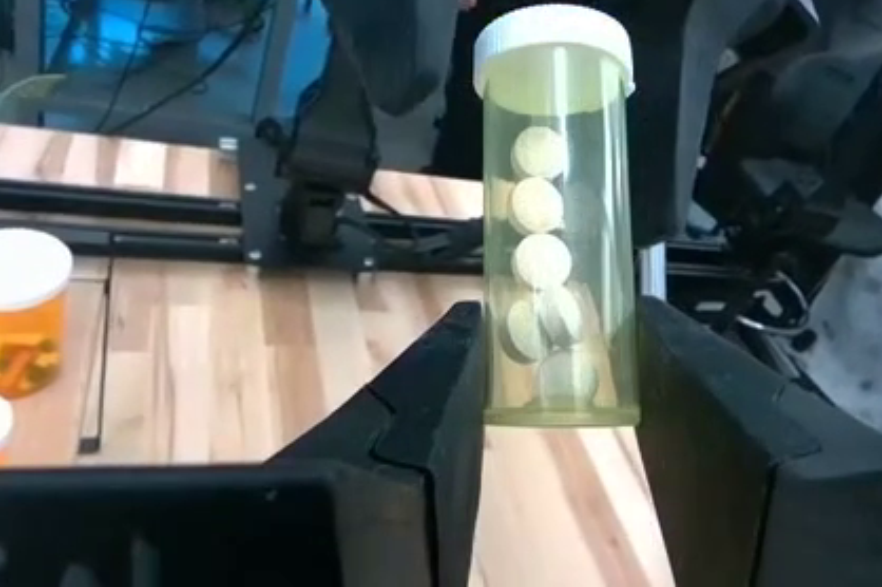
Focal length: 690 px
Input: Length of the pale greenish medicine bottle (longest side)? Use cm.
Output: 6.1 centimetres
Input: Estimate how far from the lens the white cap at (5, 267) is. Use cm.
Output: 28.5 centimetres
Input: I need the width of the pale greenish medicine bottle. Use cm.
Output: 2.2 centimetres
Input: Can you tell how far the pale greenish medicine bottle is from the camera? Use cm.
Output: 10.4 centimetres
